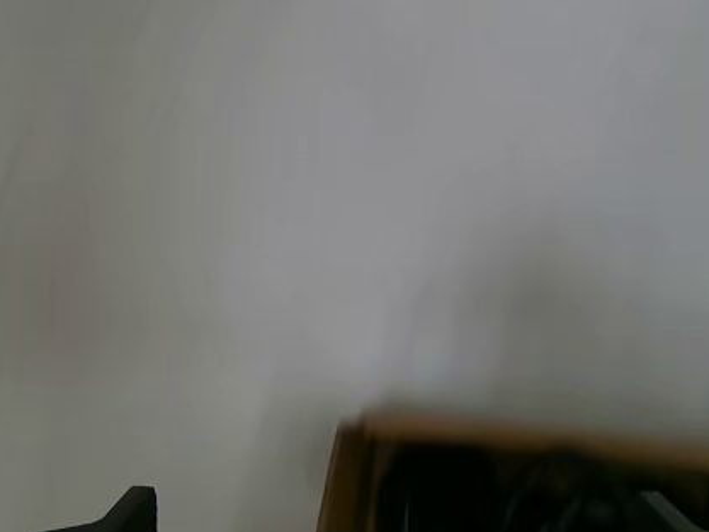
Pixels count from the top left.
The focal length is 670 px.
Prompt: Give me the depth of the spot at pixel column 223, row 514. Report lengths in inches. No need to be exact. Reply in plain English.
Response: 13 inches or so.

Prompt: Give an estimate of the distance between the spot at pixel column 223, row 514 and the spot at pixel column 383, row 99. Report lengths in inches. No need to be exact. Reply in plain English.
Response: I'd say 9 inches.

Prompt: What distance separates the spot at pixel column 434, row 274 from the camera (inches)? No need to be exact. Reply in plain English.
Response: Looks like 13 inches.

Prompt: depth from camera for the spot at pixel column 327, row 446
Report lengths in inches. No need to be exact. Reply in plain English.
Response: The spot at pixel column 327, row 446 sits about 13 inches away.

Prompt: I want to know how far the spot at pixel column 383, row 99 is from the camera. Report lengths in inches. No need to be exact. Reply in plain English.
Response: 14 inches from the camera.

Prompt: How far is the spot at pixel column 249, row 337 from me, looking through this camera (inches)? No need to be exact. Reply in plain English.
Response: It's 13 inches away.

